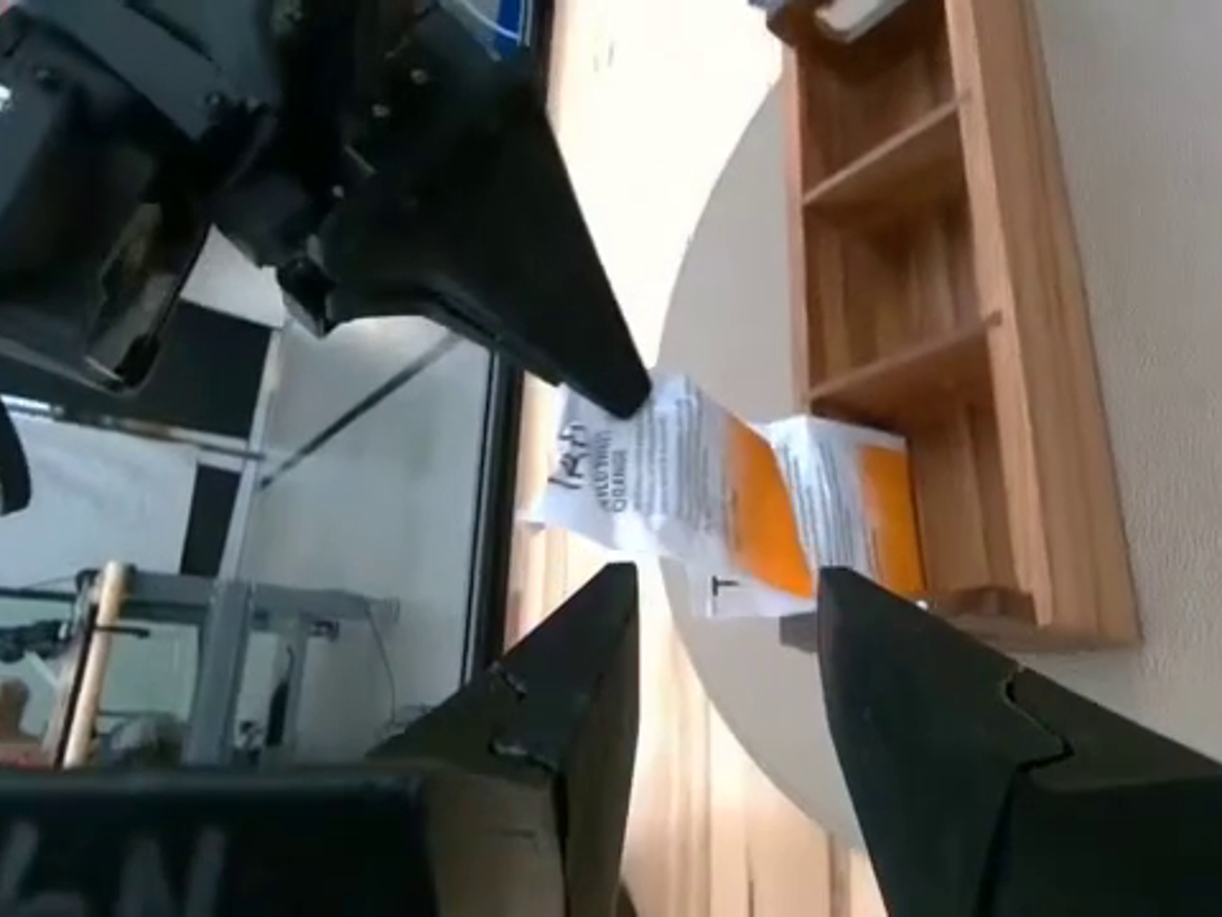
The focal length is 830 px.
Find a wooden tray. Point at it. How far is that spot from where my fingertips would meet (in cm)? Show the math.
Where the fingertips would meet: at (732, 610), depth: about 11.0 cm
Wooden tray: at (945, 357), depth: about 24.0 cm
Forward = object depth - fingertip depth = 24.0 - 11.0 = 13.0 cm
Right of the fingertips: about 7.4 cm
Down from the fingertips: about -5.1 cm
Straight-line distance = sqrt(forward^2 + right^2 + down^2) = sqrt(13.0^2 + 7.4^2 + (-5.1)^2) = 15.8 cm
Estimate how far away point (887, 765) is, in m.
0.081
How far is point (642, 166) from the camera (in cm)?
49.4
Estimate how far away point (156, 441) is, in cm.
402.6
